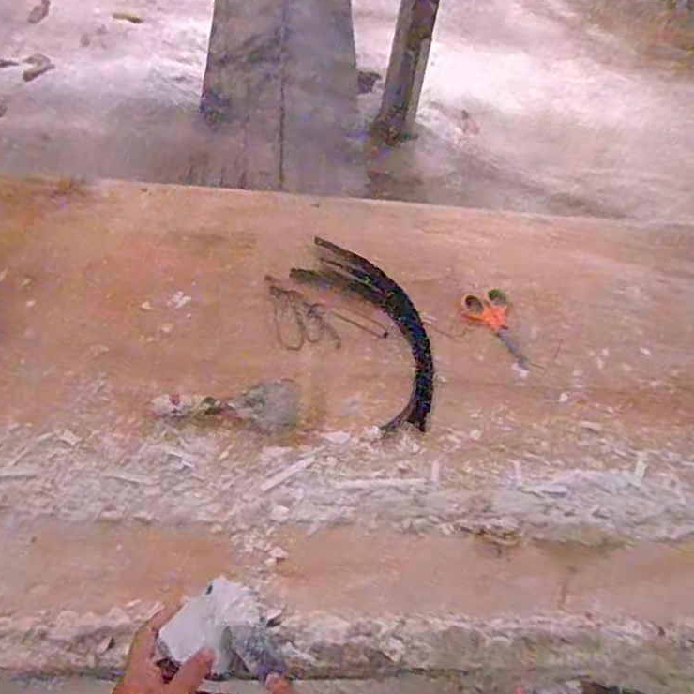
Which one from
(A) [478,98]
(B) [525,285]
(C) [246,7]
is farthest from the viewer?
(A) [478,98]

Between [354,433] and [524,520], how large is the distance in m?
0.192

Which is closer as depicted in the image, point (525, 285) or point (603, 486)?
point (603, 486)

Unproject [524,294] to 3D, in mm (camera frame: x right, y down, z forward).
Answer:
(227, -66, 795)

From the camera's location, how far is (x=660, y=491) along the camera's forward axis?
647 mm

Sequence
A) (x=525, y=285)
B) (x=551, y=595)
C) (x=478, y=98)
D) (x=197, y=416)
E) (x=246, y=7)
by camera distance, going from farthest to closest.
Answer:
1. (x=478, y=98)
2. (x=246, y=7)
3. (x=525, y=285)
4. (x=197, y=416)
5. (x=551, y=595)

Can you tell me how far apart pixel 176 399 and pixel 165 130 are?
5.473ft

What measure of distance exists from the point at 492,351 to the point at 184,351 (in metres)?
0.359

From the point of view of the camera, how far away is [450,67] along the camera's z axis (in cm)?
235.4

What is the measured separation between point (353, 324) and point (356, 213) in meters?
0.197

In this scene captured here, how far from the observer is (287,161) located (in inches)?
51.15

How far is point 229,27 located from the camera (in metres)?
1.597

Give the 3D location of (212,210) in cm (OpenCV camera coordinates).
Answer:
(-18.0, -18.1, 83.8)

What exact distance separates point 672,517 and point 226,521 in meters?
0.454

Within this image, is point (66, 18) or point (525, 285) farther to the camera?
point (66, 18)

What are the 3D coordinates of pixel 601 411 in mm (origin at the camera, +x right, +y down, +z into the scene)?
(291, 74, 704)

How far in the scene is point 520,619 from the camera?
547 millimetres

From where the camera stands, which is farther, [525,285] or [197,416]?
[525,285]

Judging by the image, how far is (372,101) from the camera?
86.39 inches

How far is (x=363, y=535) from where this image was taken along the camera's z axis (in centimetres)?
58.5

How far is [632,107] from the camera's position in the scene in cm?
246.1

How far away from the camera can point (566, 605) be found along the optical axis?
567mm

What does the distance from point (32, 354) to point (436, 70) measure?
81.80 inches
